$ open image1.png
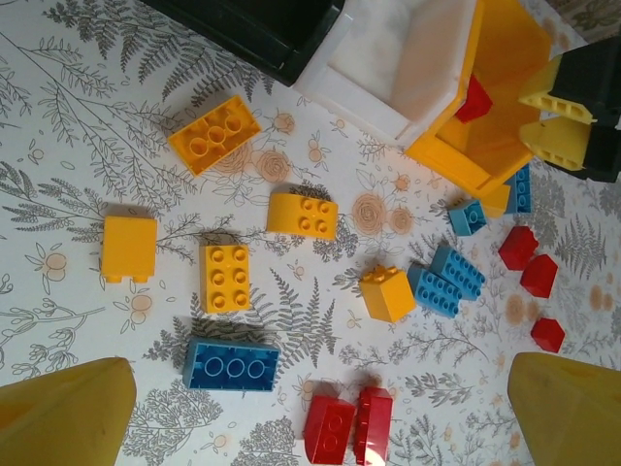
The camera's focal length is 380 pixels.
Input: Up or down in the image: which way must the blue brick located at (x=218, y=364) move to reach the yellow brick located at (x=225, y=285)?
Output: up
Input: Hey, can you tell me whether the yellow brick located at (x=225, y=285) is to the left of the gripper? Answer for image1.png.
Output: yes
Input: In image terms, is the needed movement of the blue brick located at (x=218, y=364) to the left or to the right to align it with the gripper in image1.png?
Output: right
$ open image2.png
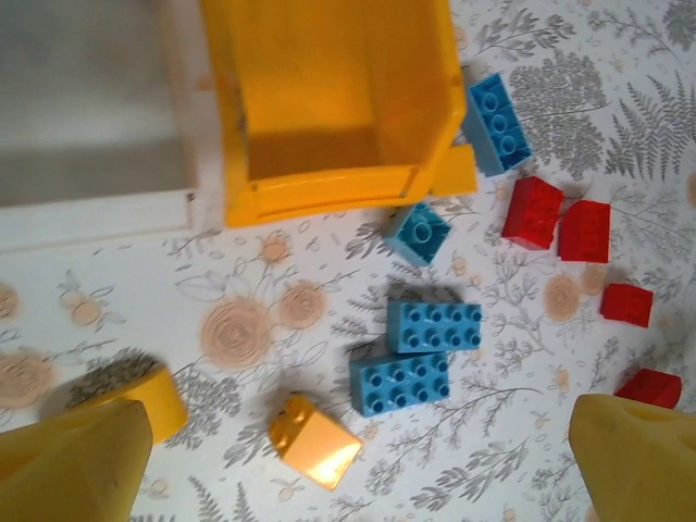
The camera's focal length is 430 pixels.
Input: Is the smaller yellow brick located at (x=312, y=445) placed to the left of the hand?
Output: yes
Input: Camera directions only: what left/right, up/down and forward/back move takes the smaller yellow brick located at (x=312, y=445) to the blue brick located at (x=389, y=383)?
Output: 45 mm to the right, 25 mm up, 32 mm forward
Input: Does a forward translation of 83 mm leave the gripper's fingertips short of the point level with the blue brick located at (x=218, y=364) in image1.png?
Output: yes
